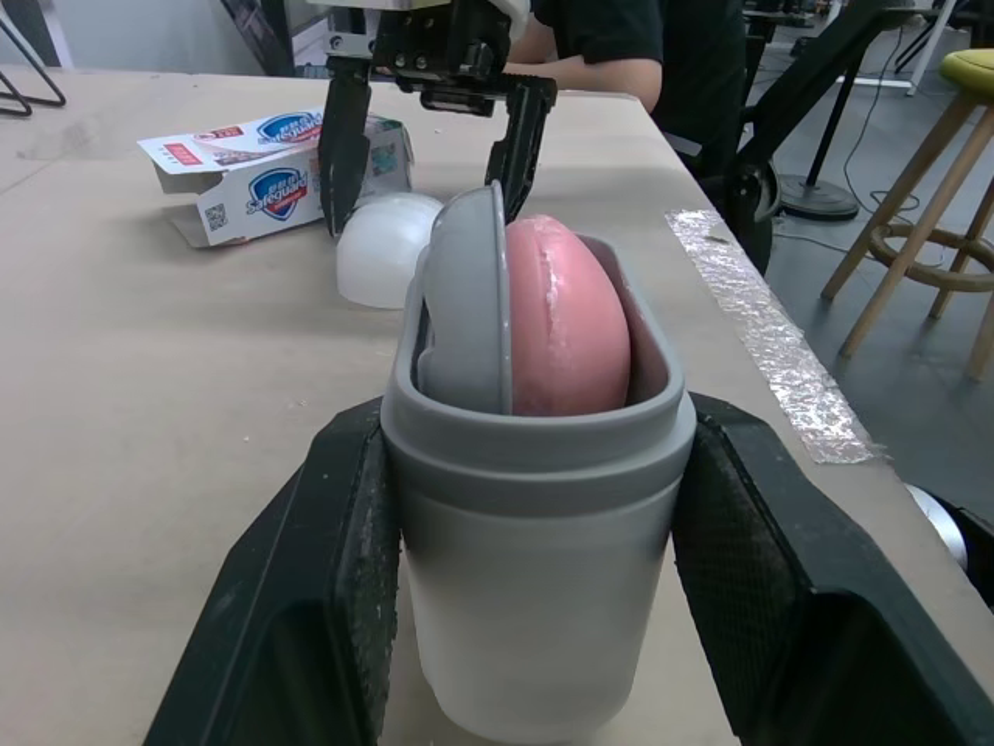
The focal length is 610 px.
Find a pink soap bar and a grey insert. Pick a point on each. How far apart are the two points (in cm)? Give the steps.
Pink soap bar: at (567, 317), depth ≈ 7.8 cm
Grey insert: at (468, 302), depth ≈ 7.7 cm
Offset across the image ≈ 1.3 cm
Depth offset = 7.8 − 7.7 = 0.1 cm
Distance = √(offset across the image² + depth offset²) = √(1.3² + 0.1²) = 1.3 cm
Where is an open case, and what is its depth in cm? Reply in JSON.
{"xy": [535, 513], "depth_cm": 6.9}
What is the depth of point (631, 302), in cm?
8.7
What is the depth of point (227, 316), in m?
0.239
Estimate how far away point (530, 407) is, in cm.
7.7
